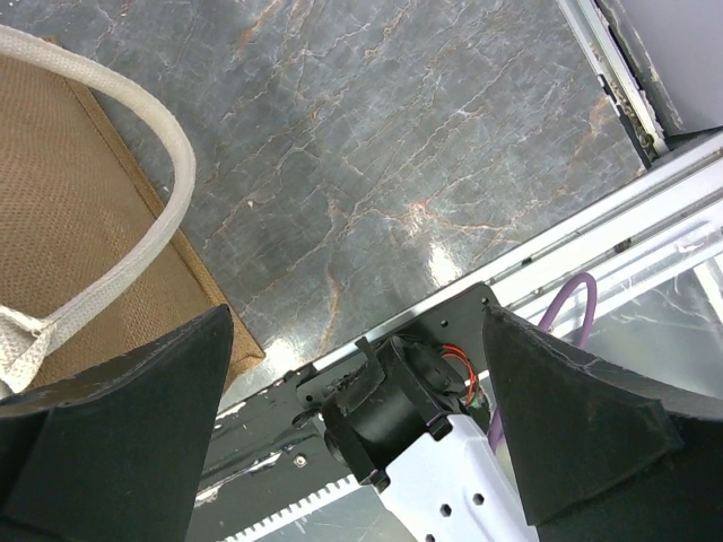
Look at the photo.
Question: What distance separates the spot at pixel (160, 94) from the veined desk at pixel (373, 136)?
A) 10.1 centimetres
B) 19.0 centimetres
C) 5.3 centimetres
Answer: B

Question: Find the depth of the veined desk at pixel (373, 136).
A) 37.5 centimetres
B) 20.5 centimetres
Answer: A

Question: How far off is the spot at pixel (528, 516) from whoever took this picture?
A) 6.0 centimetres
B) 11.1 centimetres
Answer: B

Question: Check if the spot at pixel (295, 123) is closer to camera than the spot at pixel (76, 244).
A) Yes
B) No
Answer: B

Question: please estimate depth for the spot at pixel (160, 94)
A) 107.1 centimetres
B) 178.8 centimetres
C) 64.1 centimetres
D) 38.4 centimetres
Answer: D

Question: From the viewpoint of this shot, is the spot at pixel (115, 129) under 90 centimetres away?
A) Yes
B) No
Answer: A

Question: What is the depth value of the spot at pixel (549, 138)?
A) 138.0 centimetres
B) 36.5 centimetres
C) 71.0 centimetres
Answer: B

